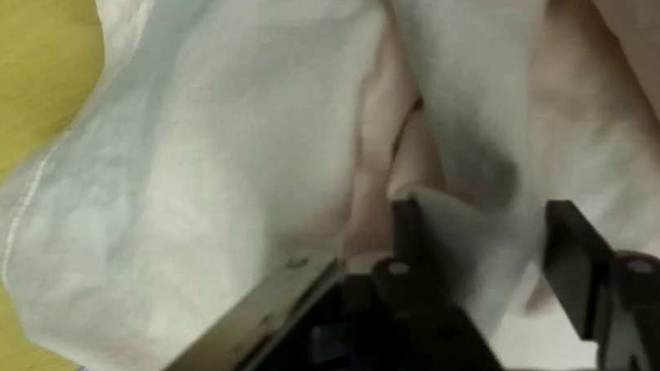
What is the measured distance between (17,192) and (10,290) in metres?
0.031

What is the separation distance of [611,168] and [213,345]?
11.7cm

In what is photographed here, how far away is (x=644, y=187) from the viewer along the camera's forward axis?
15.6cm

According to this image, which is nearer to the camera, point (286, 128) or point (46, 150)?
point (286, 128)

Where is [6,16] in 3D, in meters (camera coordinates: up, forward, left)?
(0.065, 0.240, 0.123)

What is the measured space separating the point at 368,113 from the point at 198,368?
0.091m

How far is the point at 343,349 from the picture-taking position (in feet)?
0.381

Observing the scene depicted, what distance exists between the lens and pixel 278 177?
162 millimetres

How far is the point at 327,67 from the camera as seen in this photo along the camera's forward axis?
164mm

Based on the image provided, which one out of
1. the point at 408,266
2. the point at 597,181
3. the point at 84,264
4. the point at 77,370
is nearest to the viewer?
the point at 408,266

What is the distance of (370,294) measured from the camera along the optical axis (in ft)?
0.395

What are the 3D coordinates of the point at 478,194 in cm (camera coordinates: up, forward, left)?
(-0.2, 14.0, -3.6)

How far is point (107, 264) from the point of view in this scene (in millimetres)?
181

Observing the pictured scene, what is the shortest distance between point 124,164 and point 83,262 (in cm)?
3.2

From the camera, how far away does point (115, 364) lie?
0.183 m

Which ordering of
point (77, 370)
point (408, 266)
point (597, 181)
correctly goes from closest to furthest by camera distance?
point (408, 266)
point (597, 181)
point (77, 370)

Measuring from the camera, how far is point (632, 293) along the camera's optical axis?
107mm

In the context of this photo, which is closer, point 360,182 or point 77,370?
point 360,182

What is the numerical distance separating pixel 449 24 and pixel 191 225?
0.288 ft

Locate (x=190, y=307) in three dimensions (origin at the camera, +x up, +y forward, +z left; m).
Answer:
(-0.034, 0.170, 0.038)

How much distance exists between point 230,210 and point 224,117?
25 mm

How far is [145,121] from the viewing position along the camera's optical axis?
178 millimetres

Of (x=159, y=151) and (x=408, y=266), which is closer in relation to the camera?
(x=408, y=266)
